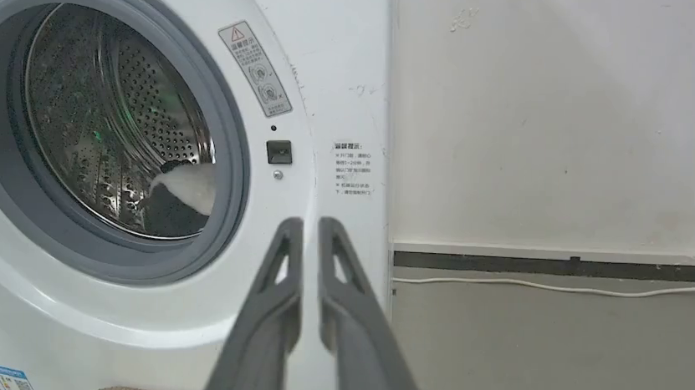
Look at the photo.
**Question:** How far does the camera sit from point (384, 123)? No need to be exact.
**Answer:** roughly 0.32 m

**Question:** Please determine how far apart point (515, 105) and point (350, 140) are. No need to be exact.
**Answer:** roughly 0.60 m

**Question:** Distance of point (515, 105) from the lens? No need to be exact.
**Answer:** roughly 0.83 m

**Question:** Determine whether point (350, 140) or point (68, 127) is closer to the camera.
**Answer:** point (350, 140)

